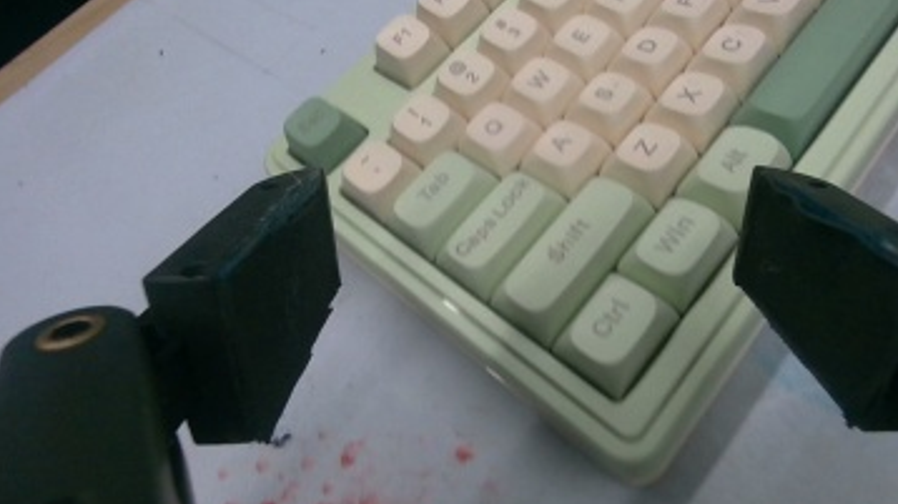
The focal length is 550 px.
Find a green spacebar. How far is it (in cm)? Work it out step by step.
Position in the image: (791, 104)
Opposite edges: (820, 10), (876, 52)
Apparent size = √((876 − 820)² + (52 − 10)²) = 70 px
Real size ≈ 1.7 cm
Depth = focal length × real size ÷ apparent size = 550 × 1.7 ÷ 70 = 13.4 cm
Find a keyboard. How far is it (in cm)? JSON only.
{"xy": [603, 68], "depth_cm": 15.2}
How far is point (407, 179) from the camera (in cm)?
14.5
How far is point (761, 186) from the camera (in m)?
0.091
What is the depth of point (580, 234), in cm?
12.3
